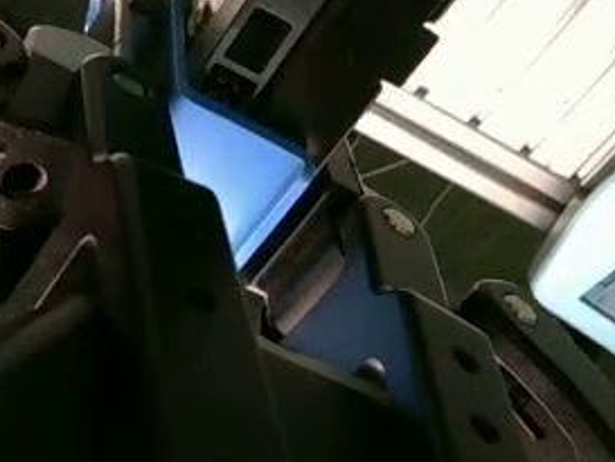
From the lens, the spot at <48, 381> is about 0.08 m away.
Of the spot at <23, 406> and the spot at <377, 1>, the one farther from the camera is the spot at <377, 1>.
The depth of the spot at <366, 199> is 0.13 m.
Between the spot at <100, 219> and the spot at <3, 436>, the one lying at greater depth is the spot at <100, 219>.
